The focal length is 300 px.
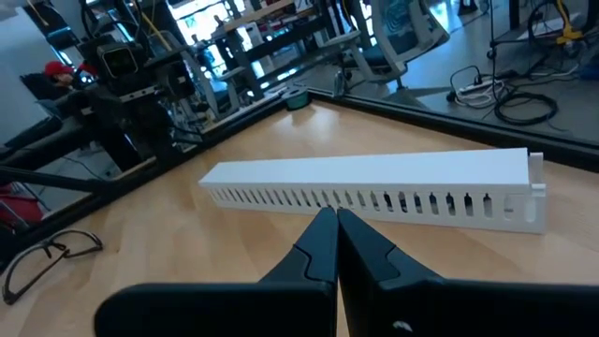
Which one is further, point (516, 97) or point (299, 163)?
point (516, 97)

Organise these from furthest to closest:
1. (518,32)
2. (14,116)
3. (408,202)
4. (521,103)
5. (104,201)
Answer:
(14,116)
(518,32)
(521,103)
(104,201)
(408,202)

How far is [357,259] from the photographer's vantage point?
72 millimetres

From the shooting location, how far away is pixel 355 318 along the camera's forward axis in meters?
0.077

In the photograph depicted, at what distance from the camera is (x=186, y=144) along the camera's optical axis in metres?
0.729

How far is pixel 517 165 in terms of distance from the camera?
0.808 ft

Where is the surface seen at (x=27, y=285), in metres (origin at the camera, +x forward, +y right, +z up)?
(0.485, -0.442, -0.186)

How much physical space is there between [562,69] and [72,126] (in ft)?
8.648

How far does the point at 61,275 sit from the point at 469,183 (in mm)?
591

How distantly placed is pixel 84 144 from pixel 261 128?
71.0cm

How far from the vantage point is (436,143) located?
410 millimetres

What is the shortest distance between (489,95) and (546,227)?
205.7cm

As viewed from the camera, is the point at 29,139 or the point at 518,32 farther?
the point at 518,32

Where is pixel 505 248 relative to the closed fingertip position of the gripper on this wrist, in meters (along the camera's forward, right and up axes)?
(0.140, 0.155, -0.046)

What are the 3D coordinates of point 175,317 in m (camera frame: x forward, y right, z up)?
(0.037, -0.016, -0.018)

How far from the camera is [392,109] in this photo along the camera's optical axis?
1.654 ft

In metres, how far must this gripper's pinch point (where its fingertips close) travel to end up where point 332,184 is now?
0.222

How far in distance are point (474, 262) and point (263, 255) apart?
0.212 m

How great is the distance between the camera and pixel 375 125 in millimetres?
517

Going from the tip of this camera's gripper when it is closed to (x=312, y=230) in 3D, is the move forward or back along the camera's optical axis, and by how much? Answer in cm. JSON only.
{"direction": "back", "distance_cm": 2.4}

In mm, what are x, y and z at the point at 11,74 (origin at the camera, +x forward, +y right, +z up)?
(2974, -2868, 938)

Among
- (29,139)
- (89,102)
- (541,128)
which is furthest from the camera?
(541,128)

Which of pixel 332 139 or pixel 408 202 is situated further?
pixel 332 139

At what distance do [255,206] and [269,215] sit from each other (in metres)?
0.028

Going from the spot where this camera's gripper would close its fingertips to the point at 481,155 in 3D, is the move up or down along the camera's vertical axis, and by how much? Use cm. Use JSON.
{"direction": "up", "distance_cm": 3.1}

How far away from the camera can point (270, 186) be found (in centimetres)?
38.4

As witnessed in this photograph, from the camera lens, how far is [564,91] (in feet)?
5.696
